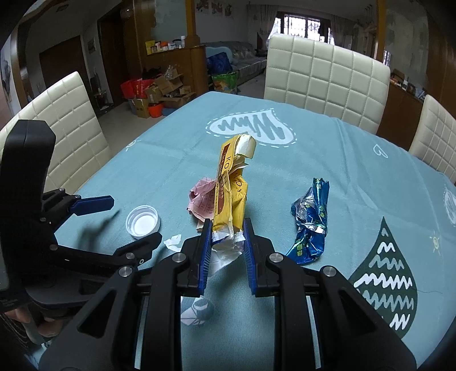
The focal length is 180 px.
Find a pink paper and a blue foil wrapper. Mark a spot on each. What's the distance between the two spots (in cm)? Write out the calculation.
Pink paper: pixel (201, 195), depth ≈ 16.3 cm
Blue foil wrapper: pixel (309, 207), depth ≈ 16.2 cm
Difference across the image ≈ 10.7 cm
Depth difference = 16.3 − 16.2 = 0.1 cm
Straight-line distance = √(difference across the image² + depth difference²) = √(10.7² + 0.1²) = 10.7 cm
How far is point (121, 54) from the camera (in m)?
2.157
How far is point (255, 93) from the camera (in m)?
2.541
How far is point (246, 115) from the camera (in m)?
0.347
